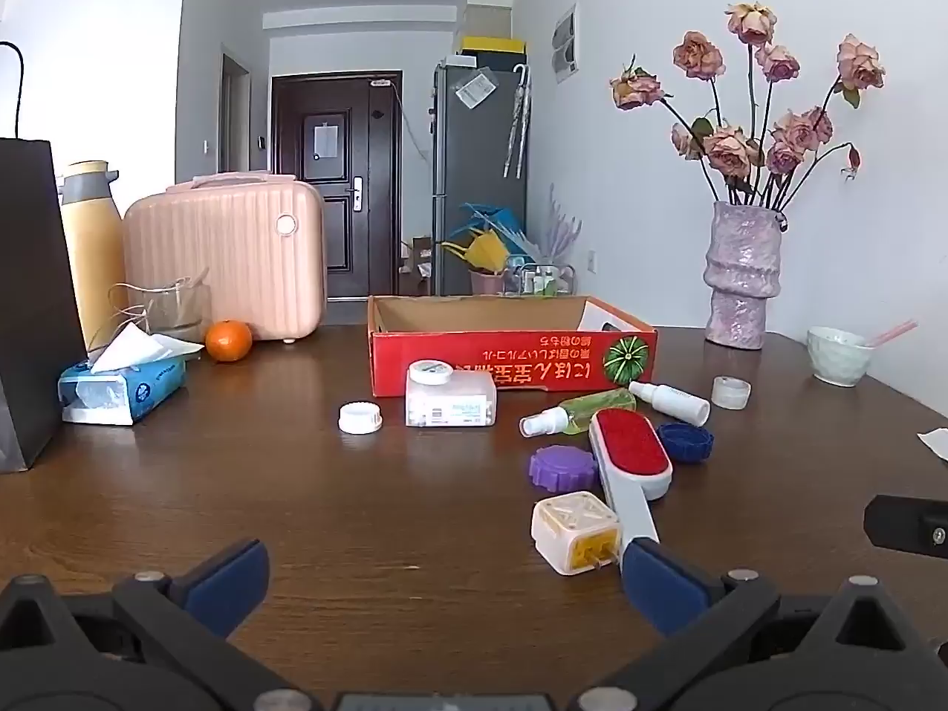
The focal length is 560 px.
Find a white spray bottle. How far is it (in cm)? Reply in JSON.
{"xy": [670, 400], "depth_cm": 54.6}
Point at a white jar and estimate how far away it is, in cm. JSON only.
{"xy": [450, 396], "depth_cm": 50.7}
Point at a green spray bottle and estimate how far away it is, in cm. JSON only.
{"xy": [580, 410], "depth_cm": 50.2}
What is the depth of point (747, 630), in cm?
7.2
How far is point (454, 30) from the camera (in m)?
4.10
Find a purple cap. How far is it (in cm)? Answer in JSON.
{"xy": [562, 467], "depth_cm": 41.6}
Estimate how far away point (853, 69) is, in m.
0.51
